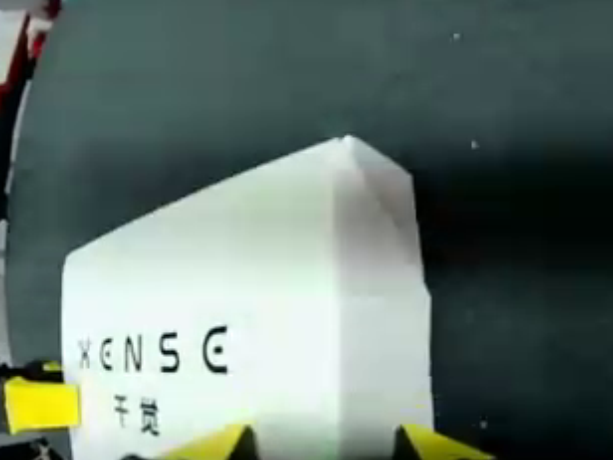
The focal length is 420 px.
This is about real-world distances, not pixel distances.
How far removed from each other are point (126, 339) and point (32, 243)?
42.2 cm

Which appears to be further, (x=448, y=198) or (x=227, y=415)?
(x=448, y=198)

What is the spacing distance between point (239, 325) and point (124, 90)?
0.917ft

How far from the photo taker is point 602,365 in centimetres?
9.5

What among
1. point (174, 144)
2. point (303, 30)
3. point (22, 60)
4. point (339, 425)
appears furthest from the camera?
point (22, 60)

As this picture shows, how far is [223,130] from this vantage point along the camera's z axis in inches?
8.45

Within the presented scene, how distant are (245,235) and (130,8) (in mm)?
352

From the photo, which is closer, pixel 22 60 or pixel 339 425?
pixel 339 425

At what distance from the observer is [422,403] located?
11.9 cm

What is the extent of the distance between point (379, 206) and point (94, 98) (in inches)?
14.03

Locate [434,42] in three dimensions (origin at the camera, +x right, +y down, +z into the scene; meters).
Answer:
(0.048, -0.072, 0.142)

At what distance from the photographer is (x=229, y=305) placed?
11.7 centimetres

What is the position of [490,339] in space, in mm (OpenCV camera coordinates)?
(58, 34, 119)

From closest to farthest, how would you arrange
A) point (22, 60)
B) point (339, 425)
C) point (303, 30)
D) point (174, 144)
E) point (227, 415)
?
point (339, 425) → point (227, 415) → point (303, 30) → point (174, 144) → point (22, 60)

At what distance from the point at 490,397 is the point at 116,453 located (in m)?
0.159

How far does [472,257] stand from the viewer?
127 millimetres

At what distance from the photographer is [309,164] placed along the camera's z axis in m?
0.107

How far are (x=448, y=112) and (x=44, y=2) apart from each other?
3740mm

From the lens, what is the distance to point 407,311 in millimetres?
112

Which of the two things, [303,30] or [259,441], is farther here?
[303,30]

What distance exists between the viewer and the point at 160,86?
0.884 feet

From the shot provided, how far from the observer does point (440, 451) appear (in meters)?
0.080

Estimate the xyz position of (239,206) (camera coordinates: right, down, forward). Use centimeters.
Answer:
(-1.9, -0.7, 12.1)
